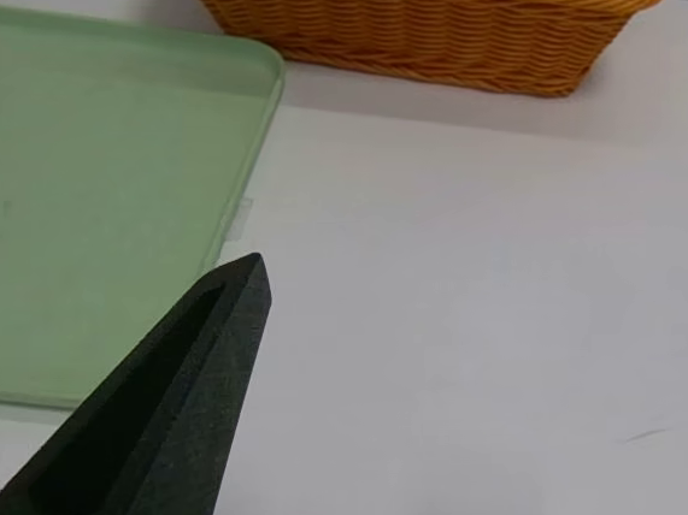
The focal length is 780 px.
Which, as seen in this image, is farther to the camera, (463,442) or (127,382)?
(463,442)

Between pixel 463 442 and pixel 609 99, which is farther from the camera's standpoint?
pixel 609 99

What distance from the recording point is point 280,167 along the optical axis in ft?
1.417

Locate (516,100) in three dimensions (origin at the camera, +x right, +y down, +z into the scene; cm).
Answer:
(10.7, -9.7, 48.0)

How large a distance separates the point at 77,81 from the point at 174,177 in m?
0.103

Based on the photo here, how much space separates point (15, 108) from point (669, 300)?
358mm

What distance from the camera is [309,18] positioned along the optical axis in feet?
1.553

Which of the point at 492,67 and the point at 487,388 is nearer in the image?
the point at 487,388

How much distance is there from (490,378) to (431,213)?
0.108m

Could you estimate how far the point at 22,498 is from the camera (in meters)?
0.079

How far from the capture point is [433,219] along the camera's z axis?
1.327 ft

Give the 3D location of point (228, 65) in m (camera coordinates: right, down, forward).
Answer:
(-0.065, -0.114, 0.496)

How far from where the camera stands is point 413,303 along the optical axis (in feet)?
1.190

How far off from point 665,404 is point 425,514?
0.386 ft

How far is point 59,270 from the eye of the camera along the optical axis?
37.9 centimetres

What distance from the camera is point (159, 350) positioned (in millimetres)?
99

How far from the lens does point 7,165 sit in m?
0.428

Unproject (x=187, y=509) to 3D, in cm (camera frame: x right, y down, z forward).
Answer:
(-1.7, 2.9, 9.1)

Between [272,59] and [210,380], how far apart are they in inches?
16.25

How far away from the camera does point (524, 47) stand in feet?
1.477

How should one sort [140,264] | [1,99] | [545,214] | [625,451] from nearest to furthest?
[625,451]
[140,264]
[545,214]
[1,99]

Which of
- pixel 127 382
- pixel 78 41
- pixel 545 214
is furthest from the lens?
pixel 78 41

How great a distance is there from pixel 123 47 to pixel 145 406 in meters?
0.450
